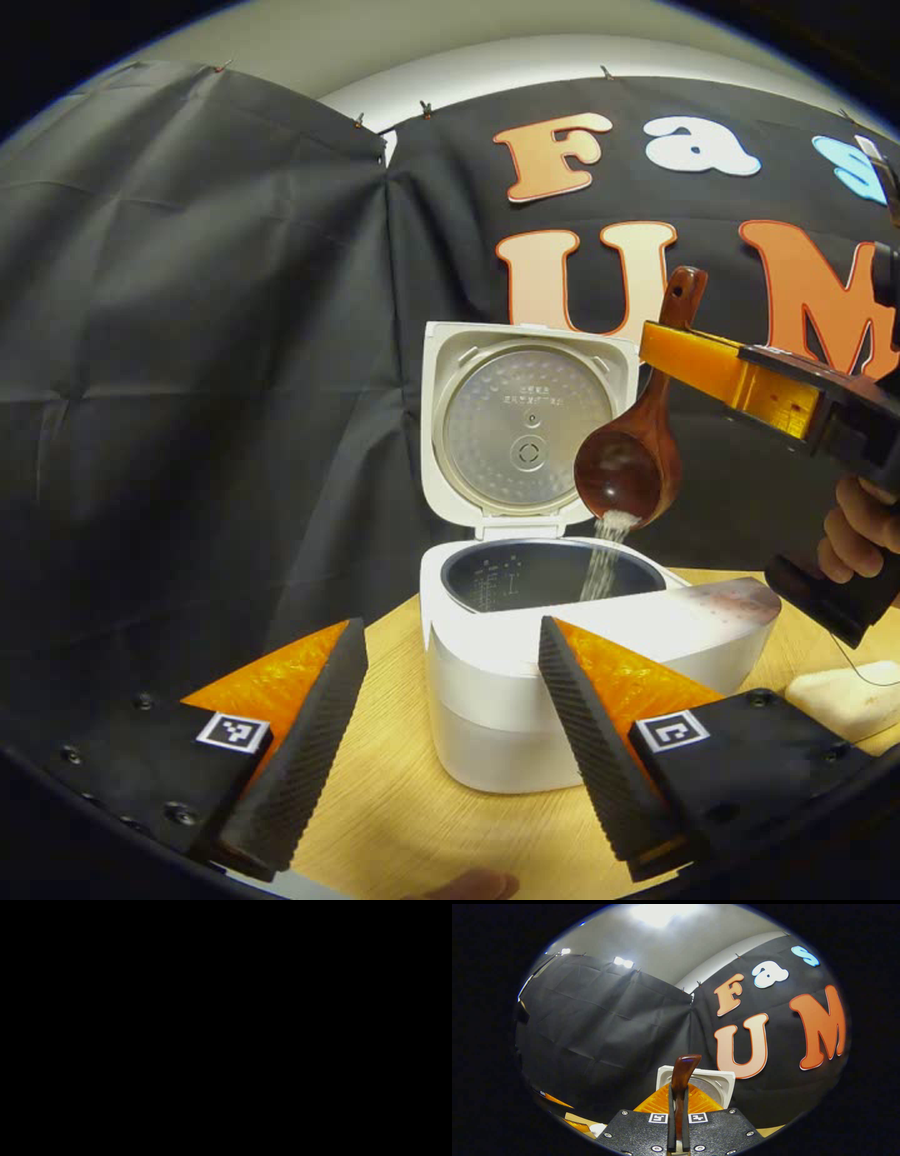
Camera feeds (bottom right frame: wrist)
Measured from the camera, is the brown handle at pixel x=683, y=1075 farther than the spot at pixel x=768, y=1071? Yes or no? no
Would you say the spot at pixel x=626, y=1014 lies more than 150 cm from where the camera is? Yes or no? no
